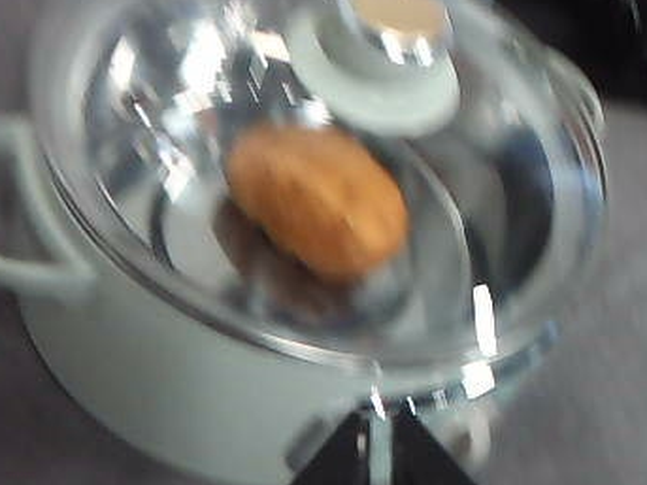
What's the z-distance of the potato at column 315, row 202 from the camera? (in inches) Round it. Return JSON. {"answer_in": 15}
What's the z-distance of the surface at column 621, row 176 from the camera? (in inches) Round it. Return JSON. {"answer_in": 24}
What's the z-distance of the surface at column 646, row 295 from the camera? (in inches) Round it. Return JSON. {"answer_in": 21}
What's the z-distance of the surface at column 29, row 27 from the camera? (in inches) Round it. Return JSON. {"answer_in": 21}
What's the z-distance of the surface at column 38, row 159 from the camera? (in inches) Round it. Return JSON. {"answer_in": 12}
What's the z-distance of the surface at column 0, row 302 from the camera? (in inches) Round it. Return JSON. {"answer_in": 17}
